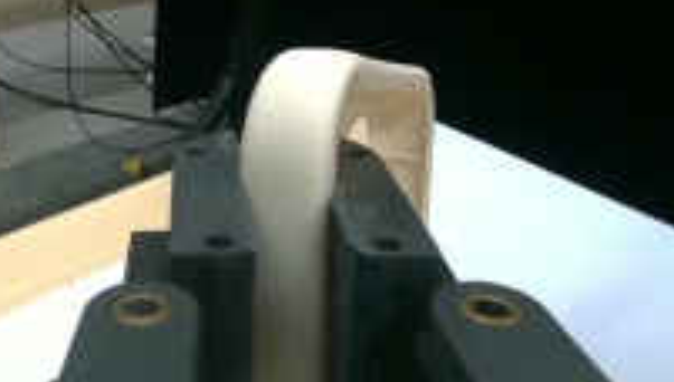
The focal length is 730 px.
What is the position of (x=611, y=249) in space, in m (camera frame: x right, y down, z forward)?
(0.197, 0.041, 0.577)

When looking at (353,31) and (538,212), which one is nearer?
(538,212)

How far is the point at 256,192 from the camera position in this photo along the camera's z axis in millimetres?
91

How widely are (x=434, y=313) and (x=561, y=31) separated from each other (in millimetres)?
1185

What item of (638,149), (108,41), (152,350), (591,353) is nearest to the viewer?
(152,350)

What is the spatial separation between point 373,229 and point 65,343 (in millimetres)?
376

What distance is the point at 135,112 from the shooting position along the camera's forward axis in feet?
6.700

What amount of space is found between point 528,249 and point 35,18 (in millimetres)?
1507

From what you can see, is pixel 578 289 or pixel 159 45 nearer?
pixel 578 289

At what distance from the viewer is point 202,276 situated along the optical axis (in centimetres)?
7.8

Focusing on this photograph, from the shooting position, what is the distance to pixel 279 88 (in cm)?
9.5

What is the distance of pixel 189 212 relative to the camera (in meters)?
0.085

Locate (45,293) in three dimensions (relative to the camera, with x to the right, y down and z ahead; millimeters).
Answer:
(-195, 69, 469)

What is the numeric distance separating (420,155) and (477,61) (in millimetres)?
1158

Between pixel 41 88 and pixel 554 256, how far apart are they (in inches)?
74.33

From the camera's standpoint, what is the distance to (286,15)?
154.3 centimetres

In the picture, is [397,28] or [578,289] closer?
[578,289]

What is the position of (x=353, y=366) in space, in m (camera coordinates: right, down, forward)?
(0.001, 0.019, 0.084)

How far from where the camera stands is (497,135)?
1320 mm

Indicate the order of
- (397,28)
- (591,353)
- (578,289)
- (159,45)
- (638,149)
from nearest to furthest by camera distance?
1. (591,353)
2. (578,289)
3. (638,149)
4. (397,28)
5. (159,45)

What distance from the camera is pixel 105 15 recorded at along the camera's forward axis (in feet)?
6.960

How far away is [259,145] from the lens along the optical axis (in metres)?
0.092

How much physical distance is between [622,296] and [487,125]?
0.819 m
